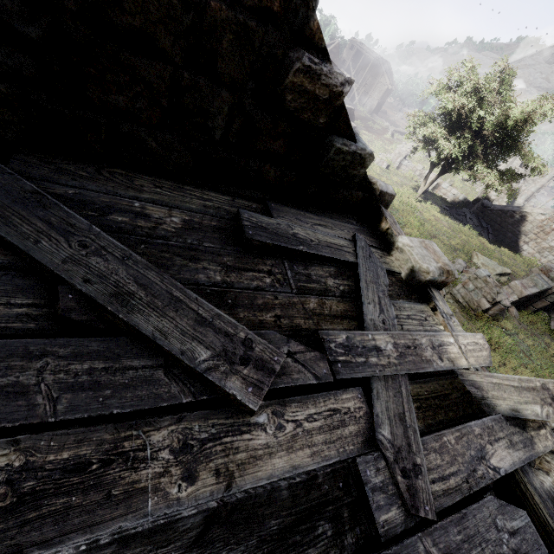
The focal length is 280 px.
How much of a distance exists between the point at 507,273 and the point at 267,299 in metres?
20.7

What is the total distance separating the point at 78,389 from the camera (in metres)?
1.22

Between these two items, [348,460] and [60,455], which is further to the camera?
[348,460]

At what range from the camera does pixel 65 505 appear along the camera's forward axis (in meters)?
1.02

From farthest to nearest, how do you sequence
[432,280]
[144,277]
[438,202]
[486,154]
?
[438,202], [486,154], [432,280], [144,277]

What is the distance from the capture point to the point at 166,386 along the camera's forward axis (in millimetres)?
1364

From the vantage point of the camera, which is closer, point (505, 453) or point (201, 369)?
point (201, 369)

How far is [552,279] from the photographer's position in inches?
519

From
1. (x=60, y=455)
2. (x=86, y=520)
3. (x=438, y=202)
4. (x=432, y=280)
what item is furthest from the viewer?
(x=438, y=202)

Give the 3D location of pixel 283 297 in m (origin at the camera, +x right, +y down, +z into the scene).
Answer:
(0.05, 0.16, 2.22)

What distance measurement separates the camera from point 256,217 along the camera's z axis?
2.53 meters

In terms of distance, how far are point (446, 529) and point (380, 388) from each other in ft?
2.61

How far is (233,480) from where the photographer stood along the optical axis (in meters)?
1.30

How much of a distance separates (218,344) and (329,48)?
2195 inches

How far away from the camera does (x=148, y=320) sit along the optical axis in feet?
4.77

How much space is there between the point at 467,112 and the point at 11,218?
23308mm

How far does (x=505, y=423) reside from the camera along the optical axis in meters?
2.43

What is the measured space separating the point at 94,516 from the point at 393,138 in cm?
5284

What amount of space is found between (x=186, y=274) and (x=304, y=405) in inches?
45.4

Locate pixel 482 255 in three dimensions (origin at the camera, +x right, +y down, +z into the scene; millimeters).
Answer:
(13313, -1373, 17938)

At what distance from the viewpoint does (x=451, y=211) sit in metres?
25.5

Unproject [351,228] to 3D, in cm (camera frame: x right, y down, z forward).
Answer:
(94, -62, 353)
